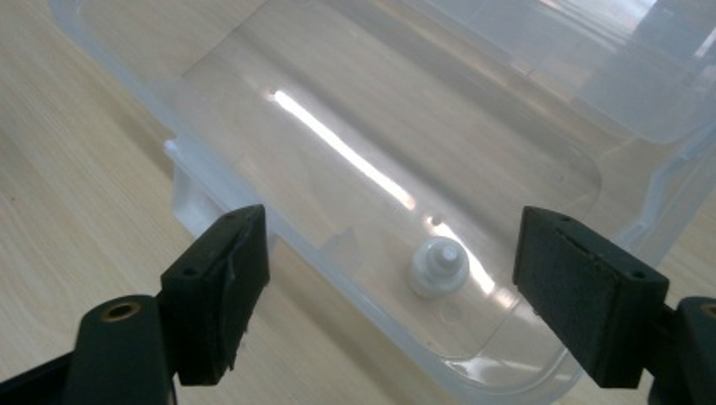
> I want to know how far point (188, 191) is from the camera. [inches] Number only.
7.8
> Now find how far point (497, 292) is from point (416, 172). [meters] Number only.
0.096
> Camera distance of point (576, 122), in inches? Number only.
10.4
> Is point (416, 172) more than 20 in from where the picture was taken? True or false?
false
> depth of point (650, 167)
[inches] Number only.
9.9
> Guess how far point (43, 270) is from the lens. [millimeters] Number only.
262
